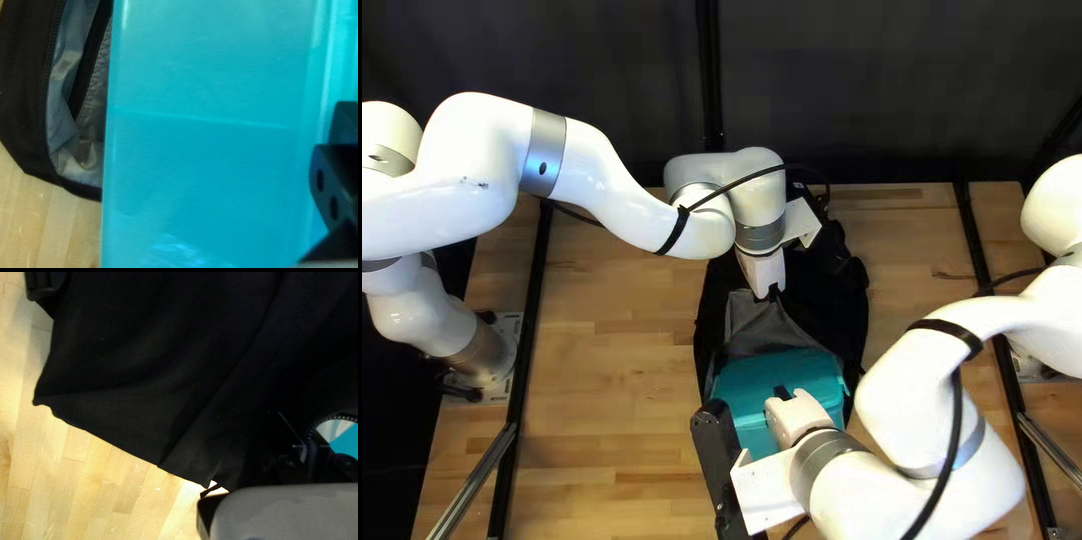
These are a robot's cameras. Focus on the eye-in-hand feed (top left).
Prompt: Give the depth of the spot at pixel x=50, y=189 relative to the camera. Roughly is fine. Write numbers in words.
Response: Forty-seven centimetres

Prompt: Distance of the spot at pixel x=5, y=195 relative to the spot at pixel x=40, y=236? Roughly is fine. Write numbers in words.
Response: Six centimetres

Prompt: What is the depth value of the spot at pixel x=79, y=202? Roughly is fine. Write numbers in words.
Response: Forty-nine centimetres

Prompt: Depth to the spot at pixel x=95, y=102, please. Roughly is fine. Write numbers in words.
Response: Thirty-five centimetres

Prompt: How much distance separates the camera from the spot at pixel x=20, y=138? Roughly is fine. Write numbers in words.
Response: Thirty-nine centimetres

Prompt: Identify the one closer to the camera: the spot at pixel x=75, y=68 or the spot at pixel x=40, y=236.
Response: The spot at pixel x=75, y=68

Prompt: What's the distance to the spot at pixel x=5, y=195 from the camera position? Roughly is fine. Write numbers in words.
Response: Forty-four centimetres

